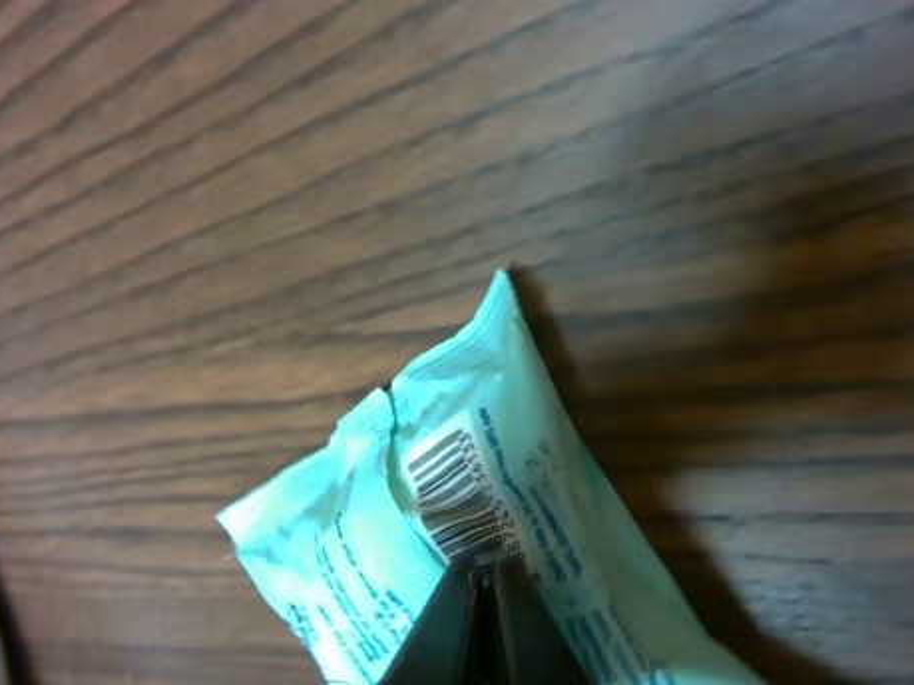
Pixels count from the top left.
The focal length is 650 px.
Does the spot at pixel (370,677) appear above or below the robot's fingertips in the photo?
In the photo, the spot at pixel (370,677) is below the robot's fingertips.
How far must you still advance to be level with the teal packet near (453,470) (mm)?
About 14 millimetres along the axis.
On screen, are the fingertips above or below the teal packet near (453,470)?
In the picture, the fingertips are below the teal packet near (453,470).
